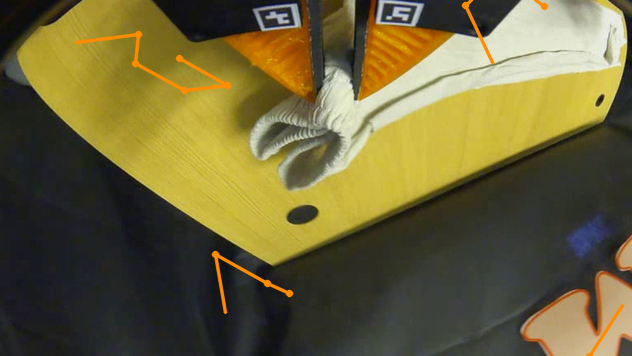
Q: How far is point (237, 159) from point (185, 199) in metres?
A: 0.096 metres or so.
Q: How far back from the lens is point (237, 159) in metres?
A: 0.279 metres or so.
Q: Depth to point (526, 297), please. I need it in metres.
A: I'd estimate 0.274 metres.
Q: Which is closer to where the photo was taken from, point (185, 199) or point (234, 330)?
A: Point (185, 199) is nearer the lens.
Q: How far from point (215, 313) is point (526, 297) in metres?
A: Somewhere around 0.600 metres.
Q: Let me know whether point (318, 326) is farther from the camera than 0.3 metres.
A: Yes
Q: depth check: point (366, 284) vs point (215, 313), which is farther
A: That would be point (215, 313).
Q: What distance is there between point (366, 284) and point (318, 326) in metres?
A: I'd say 0.123 metres.
